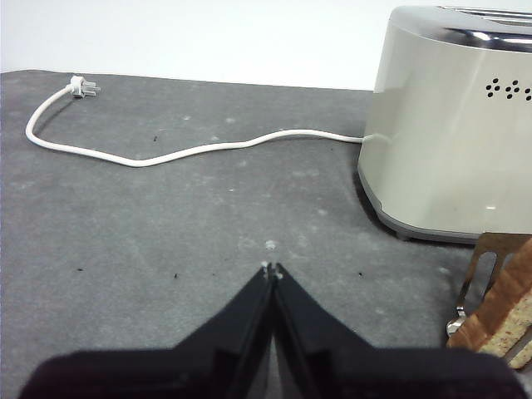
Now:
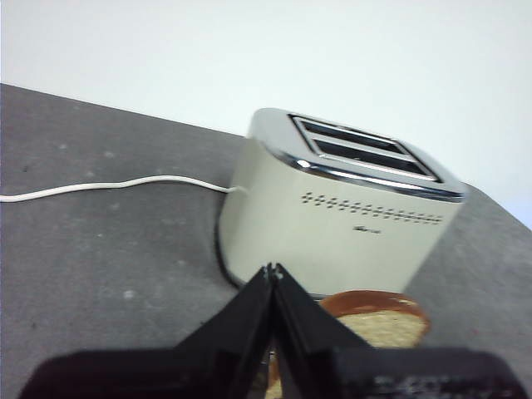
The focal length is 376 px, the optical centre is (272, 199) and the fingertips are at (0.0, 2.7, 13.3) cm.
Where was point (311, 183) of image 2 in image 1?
[497, 63]
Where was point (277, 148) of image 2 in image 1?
[438, 26]
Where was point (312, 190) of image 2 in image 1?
[498, 75]
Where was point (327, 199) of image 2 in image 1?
[524, 85]
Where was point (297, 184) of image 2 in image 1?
[477, 68]
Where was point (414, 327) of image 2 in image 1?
out of view
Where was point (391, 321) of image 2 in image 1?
out of view
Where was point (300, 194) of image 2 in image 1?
[484, 84]
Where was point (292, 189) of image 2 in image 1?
[471, 79]
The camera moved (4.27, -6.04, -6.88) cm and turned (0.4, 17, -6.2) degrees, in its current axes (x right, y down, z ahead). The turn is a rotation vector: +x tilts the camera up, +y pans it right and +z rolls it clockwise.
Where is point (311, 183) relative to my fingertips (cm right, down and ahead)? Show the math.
In image 1: (497, 63)
Lens distortion: small
Without the rotation = (497, 63) rotated by (-0.4, -17, 6.2) degrees = (376, 99)
Parallax in y = 99 - 183 = -84 px
Pixels from centre = 99 - 199 = -100 px
Depth = (focal length * move down - pixels from centre * move ahead) / parallax = (376 * (-6.04) - (-100) * (-6.88)) / (-84) = (-2271.04 - 688) / (-84) = -2959.04 / (-84) = 35.2 cm
Right of the camera = (x - centre x) * depth / focal length = (311 - 272) * 35.2 / 376 = 3.7 cm
Down from the camera = (y - centre y) * depth / focal length = (183 - 199) * 35.2 / 376 = -1.5 cm
Offset = (right, down, depth) - fingertips = (3.7, -1.5, 35.2) - (0.0, 2.7, 13.3) = (3.7, -4.2, 21.9) cm
Is that point where the fingertips would close? no
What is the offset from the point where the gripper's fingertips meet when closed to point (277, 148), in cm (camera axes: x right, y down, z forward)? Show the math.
In image 1: (438, 26)
Lens distortion: small
Without the rotation = (438, 26) rotated by (-0.4, -17, 6.2) degrees = (332, 55)
Parallax in y = 55 - 148 = -93 px
Pixels from centre = 55 - 199 = -144 px
Depth = (focal length * move down - pixels from centre * move ahead) / parallax = (376 * (-6.04) - (-144) * (-6.88)) / (-93) = (-2271.04 - 990.72) / (-93) = -3261.76 / (-93) = 35.1 cm
Right of the camera = (x - centre x) * depth / focal length = (277 - 272) * 35.1 / 376 = 0.5 cm
Down from the camera = (y - centre y) * depth / focal length = (148 - 199) * 35.1 / 376 = -4.8 cm
Offset = (right, down, depth) - fingertips = (0.5, -4.8, 35.1) - (0.0, 2.7, 13.3) = (0.5, -7.5, 21.8) cm
Is that point where the fingertips would close? no
